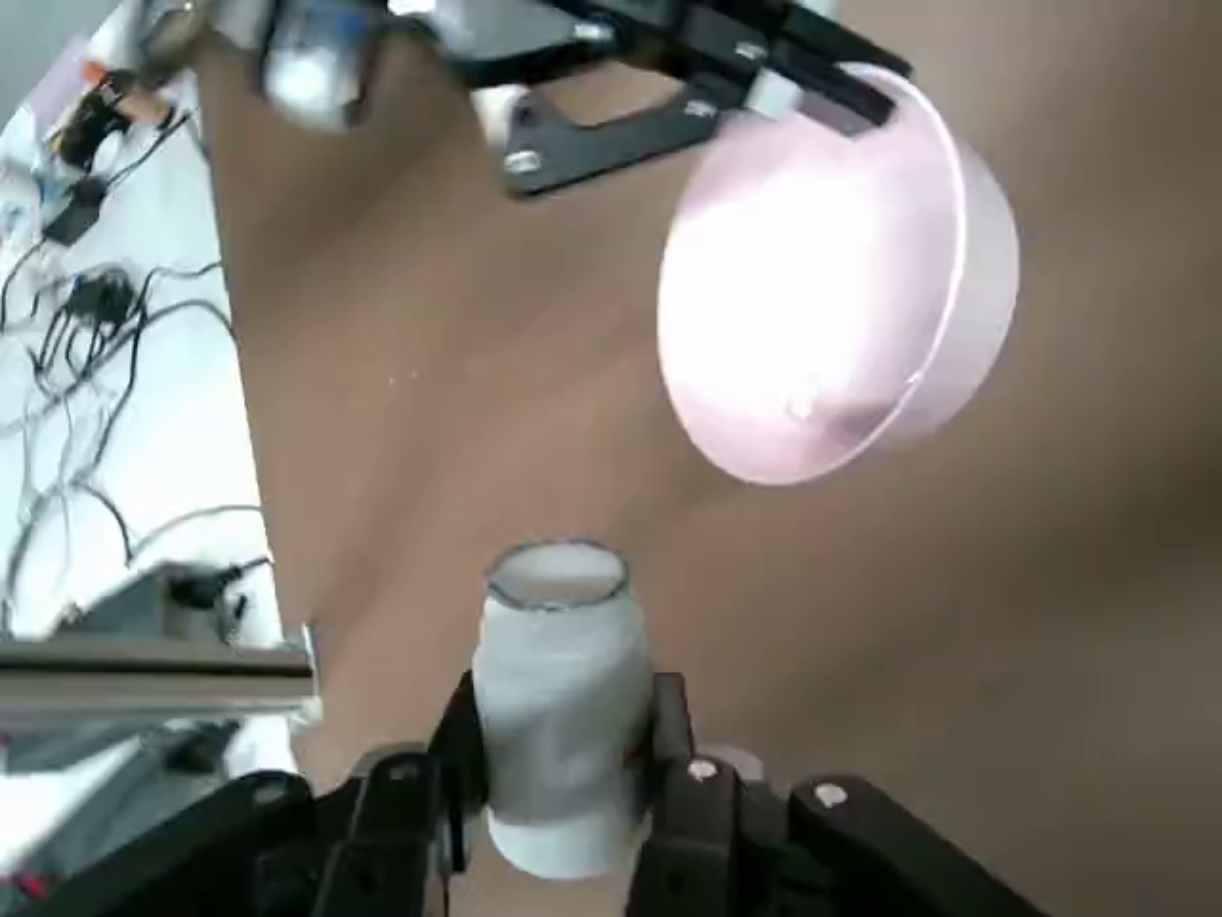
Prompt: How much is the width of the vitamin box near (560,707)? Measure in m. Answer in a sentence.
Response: The real-world width of the vitamin box near (560,707) is close to 0.030 metres.

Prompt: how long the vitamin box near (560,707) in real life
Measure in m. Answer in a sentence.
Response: End to end, the vitamin box near (560,707) spans about 0.062 metres.

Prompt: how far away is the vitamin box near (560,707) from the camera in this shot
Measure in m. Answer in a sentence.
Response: From the viewpoint of this photo, the vitamin box near (560,707) is 0.124 metres away.

